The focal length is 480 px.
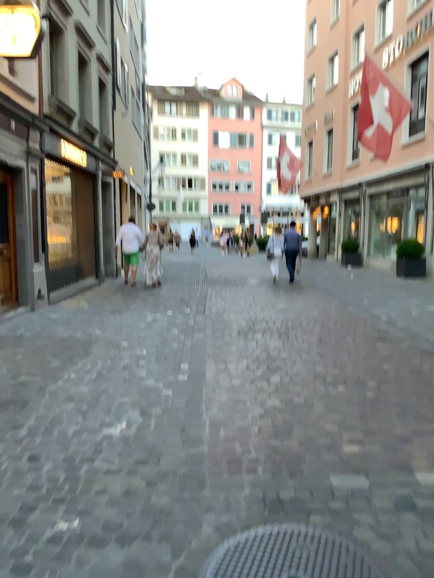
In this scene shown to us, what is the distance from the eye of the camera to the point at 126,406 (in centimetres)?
370

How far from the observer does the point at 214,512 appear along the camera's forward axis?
7.41 ft

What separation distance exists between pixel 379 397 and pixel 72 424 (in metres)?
2.21

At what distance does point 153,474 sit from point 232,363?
1909 mm

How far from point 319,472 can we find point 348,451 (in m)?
0.33

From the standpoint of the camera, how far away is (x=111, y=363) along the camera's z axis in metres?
4.82

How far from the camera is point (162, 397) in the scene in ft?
12.8

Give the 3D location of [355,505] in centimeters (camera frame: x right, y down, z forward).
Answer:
(66, 106, 228)

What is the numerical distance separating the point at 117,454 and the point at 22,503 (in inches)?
24.8

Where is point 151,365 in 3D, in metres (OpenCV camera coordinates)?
(-0.63, 0.82, 4.71)

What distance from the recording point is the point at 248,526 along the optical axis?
213 centimetres

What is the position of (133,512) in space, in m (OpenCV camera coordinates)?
(-0.40, 1.10, 2.30)

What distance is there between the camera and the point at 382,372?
399 cm

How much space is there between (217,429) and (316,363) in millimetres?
1427

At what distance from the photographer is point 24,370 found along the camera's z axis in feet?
14.9

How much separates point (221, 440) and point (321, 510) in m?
0.93

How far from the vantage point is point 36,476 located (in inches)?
102

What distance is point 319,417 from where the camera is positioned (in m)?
3.30
